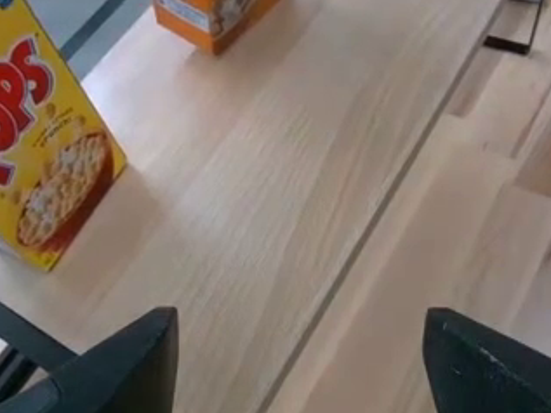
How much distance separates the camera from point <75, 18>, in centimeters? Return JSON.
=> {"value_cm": 210.0}
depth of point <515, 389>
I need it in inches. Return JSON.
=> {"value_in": 2.9}
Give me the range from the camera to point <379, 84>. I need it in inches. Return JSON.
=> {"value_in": 11.5}
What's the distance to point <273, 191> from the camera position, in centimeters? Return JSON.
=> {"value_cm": 26.8}
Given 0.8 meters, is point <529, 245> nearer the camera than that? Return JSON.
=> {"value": true}
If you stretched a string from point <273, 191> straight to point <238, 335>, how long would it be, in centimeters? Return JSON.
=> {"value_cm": 7.2}
